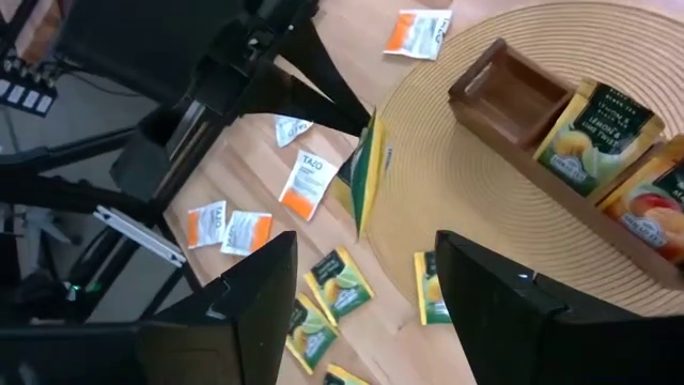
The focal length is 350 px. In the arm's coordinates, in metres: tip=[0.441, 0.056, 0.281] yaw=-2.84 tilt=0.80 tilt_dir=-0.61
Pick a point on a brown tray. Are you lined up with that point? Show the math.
Brown tray: at (509, 99)
Spot straight below the gripper: (504, 267)
Offset right in the picture: about 0.025 m
Offset up in the picture: about 0.164 m
Picture right, in the arm's axes = (cos(yaw), sin(yaw)) = (cos(-2.84), sin(-2.84)) = (-0.955, -0.297)
Picture up, in the arm's axes = (-sin(yaw), cos(yaw)) = (0.297, -0.955)
Move = offset right * picture right + offset up * picture up = 0.025 * (-0.955, -0.297) + 0.164 * (0.297, -0.955) = (0.025, -0.164) m
New position = tip + move = (0.441, 0.056) + (0.025, -0.164) = (0.466, -0.108) m
Length of the move = sqrt(0.025^2 + (-0.164)^2) = 0.166 m
Lined up (within 0.02 m)? 0.166 >= 0.02, so no
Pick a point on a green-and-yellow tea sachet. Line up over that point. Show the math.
Green-and-yellow tea sachet: at (606, 129)
Spot straight below the gripper: (504, 267)
Offset right in the picture: about 0.094 m
Offset up in the picture: about 0.106 m
Picture right, in the arm's axes = (cos(yaw), sin(yaw)) = (cos(-2.84), sin(-2.84)) = (-0.955, -0.297)
Picture up, in the arm's axes = (-sin(yaw), cos(yaw)) = (0.297, -0.955)
Move = offset right * picture right + offset up * picture up = 0.094 * (-0.955, -0.297) + 0.106 * (0.297, -0.955) = (-0.058, -0.129) m
New position = tip + move = (0.441, 0.056) + (-0.058, -0.129) = (0.383, -0.073) m
Length of the move = sqrt((-0.058)^2 + (-0.129)^2) = 0.141 m
Lined up before the move (within 0.02 m)? 0.141 >= 0.02, so no
